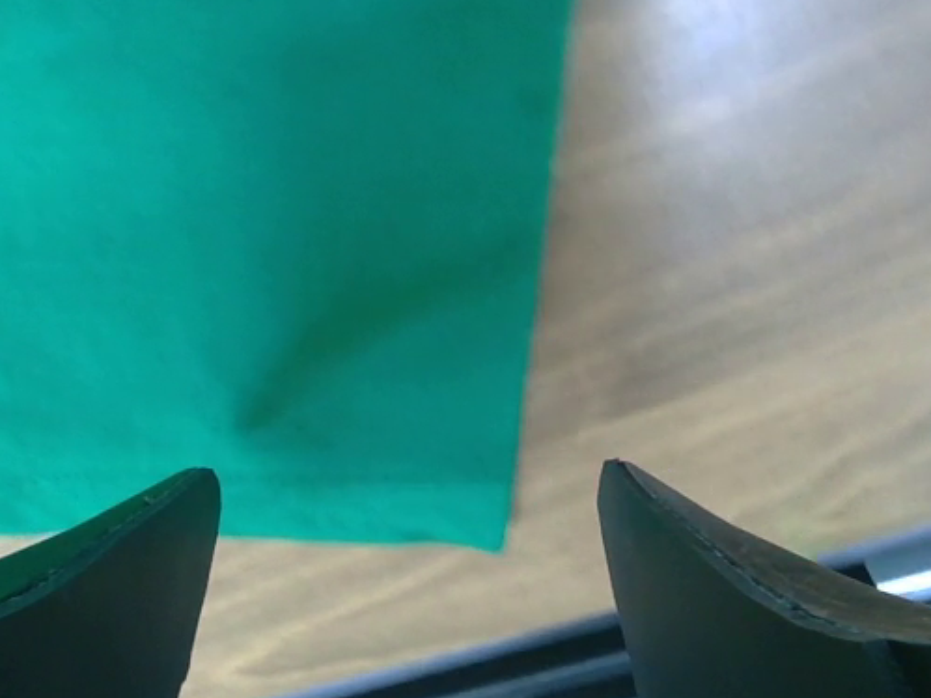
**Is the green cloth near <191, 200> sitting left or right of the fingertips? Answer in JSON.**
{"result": "left"}

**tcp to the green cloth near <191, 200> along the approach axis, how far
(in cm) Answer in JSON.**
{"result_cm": 3.0}

